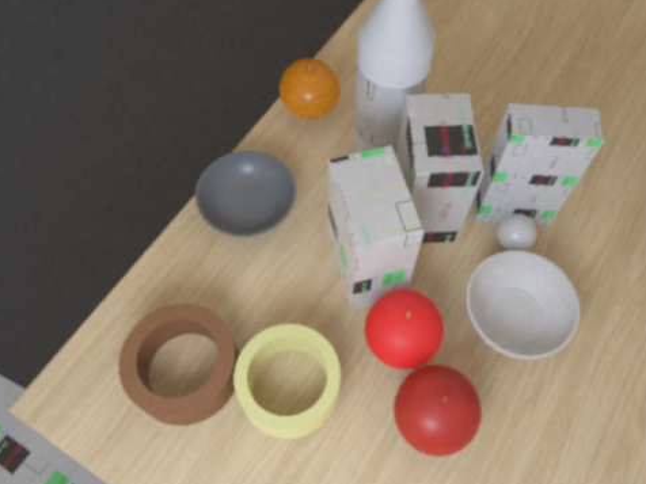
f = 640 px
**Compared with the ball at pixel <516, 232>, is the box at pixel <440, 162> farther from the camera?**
No

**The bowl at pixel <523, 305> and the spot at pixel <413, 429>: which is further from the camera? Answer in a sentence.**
For the bowl at pixel <523, 305> versus the spot at pixel <413, 429>, the deeper object is the bowl at pixel <523, 305>.

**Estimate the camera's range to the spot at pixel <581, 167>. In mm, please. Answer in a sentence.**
The spot at pixel <581, 167> lies at roughly 618 mm from the camera.

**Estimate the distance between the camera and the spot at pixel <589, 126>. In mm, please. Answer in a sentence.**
In camera coordinates, the spot at pixel <589, 126> has a depth of 582 mm.

